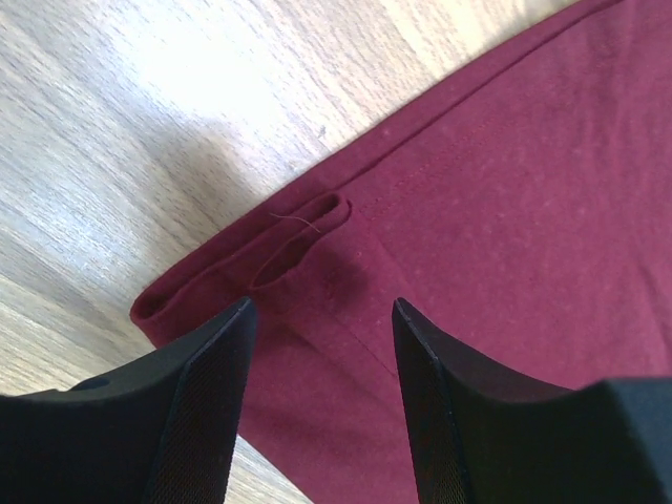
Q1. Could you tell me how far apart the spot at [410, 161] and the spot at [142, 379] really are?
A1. The real-world distance between the spot at [410, 161] and the spot at [142, 379] is approximately 12.7 cm.

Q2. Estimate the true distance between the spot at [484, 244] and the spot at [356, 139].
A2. The estimated distance from the spot at [356, 139] to the spot at [484, 244] is 7.8 cm.

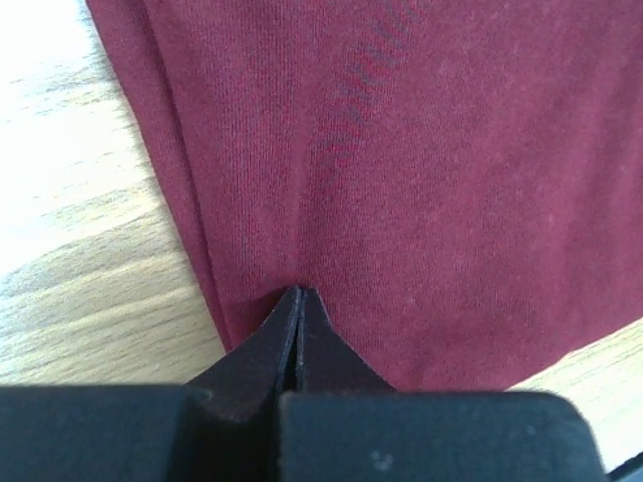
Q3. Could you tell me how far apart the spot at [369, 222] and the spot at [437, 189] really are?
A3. The real-world distance between the spot at [369, 222] and the spot at [437, 189] is approximately 2.6 cm.

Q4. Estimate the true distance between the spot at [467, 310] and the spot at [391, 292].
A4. The estimated distance from the spot at [391, 292] to the spot at [467, 310] is 3.5 cm.

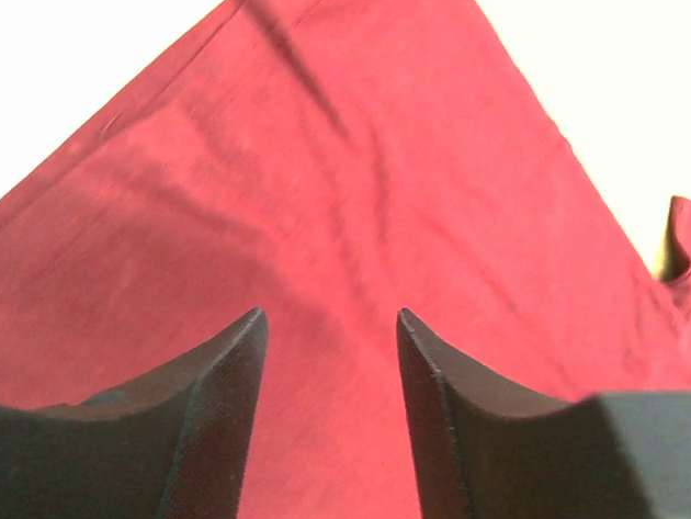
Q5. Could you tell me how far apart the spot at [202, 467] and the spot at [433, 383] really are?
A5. The real-world distance between the spot at [202, 467] and the spot at [433, 383] is approximately 5.0 cm.

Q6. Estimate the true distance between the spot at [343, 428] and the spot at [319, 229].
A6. The estimated distance from the spot at [319, 229] to the spot at [343, 428] is 10.6 cm.

